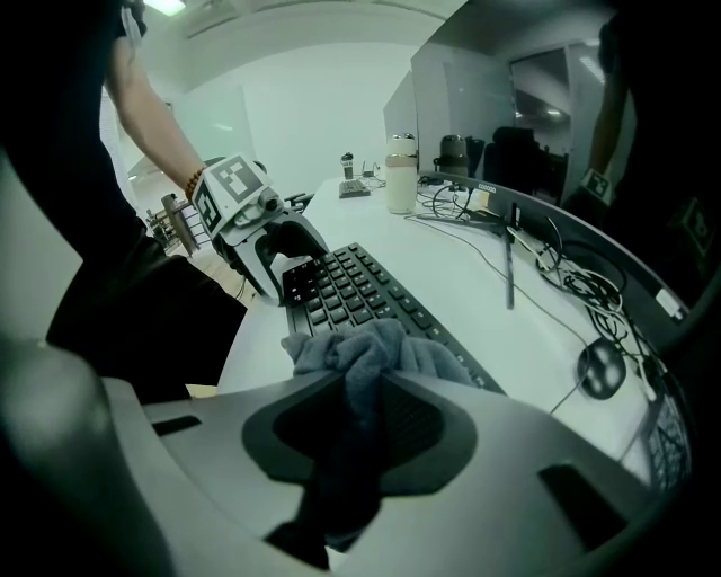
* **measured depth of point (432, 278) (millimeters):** 228
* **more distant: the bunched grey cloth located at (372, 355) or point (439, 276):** point (439, 276)
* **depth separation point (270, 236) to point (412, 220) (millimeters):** 178
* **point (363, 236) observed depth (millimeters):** 363
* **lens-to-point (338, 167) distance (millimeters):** 1886
